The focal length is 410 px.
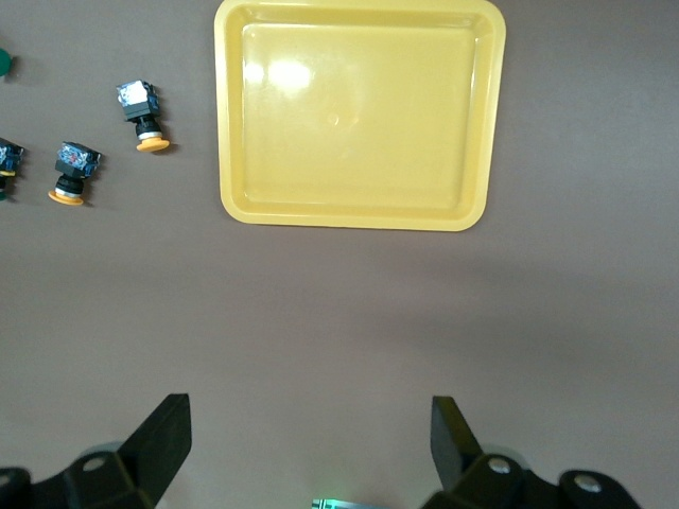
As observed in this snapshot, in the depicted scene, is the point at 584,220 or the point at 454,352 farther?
the point at 454,352

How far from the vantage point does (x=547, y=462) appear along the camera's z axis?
636 millimetres

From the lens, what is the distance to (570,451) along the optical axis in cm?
63.0

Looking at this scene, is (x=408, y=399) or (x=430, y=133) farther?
(x=408, y=399)

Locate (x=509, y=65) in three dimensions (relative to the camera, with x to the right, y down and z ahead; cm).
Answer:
(20.4, -23.2, 49.5)

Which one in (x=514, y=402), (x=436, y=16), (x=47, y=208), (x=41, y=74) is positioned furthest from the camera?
(x=514, y=402)

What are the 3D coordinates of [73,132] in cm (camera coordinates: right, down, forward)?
(-35.2, -16.3, 53.3)

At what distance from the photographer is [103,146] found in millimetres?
537

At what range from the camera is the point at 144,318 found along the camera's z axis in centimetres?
59.7

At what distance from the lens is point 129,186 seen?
0.549 metres

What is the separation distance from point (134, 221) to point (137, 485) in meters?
0.516

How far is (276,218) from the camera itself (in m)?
0.531

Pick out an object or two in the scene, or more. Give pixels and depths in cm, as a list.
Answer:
- yellow tray [358,216]: 53.1 cm

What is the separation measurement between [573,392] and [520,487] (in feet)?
1.993

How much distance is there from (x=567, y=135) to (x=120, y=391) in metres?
0.733

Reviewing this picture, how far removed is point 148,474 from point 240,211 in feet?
1.412

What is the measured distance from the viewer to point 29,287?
59.1 centimetres

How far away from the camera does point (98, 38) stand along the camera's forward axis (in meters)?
0.503
